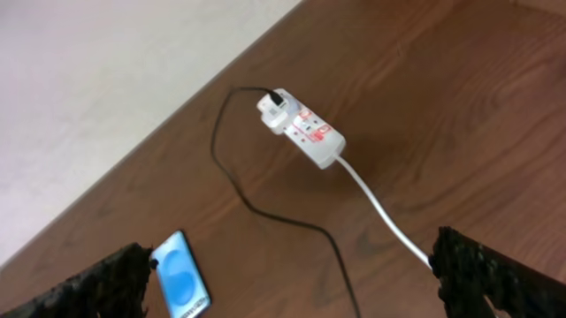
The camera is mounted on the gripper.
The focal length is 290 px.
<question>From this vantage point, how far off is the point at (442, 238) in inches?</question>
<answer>4 inches</answer>
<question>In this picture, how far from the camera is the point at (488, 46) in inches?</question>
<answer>18 inches</answer>
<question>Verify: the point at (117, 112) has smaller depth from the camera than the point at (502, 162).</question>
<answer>nope</answer>
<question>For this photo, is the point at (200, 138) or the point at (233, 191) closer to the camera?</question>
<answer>the point at (233, 191)</answer>
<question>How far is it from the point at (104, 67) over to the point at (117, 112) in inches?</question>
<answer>4 inches</answer>
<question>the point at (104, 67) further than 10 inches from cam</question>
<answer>yep</answer>
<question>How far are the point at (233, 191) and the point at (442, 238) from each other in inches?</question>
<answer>19 inches</answer>
